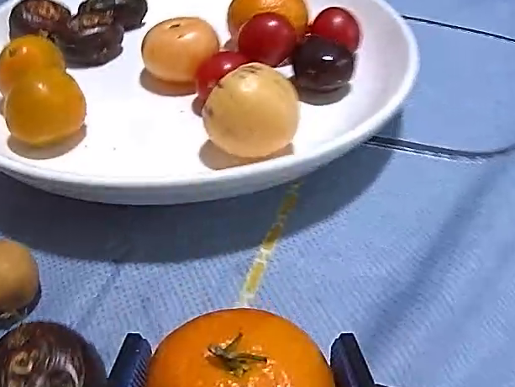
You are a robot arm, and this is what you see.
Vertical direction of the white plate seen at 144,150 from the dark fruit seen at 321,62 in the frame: down
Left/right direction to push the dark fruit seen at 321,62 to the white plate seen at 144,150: left.
